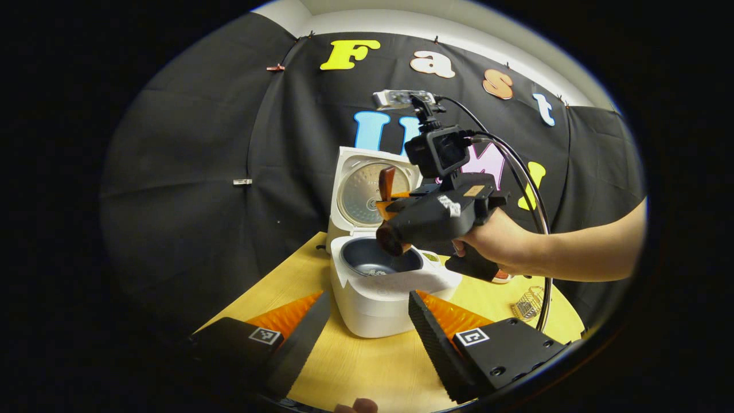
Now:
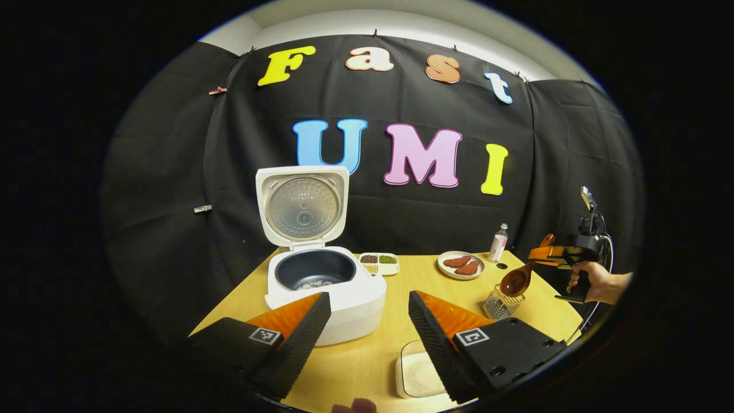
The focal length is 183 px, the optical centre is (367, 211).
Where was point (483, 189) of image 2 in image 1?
[520, 203]
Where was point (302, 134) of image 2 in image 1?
[363, 124]
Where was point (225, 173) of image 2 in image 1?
[271, 150]
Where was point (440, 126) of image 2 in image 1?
[491, 138]
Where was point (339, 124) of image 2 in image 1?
[401, 120]
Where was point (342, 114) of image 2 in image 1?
[404, 111]
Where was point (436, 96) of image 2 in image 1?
[490, 109]
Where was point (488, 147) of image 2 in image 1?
[530, 164]
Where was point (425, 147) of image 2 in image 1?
[477, 156]
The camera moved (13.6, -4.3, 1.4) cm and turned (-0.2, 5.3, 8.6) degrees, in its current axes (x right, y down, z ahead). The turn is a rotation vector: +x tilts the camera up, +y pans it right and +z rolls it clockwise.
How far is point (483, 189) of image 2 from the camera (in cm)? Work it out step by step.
Match in image 1: (520, 203)
Lens distortion: too large to triangulate
Estimated depth ≈ 73.7 cm
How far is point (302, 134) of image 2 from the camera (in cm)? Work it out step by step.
Match in image 1: (363, 124)
Lens distortion: too large to triangulate
Estimated depth ≈ 68.7 cm
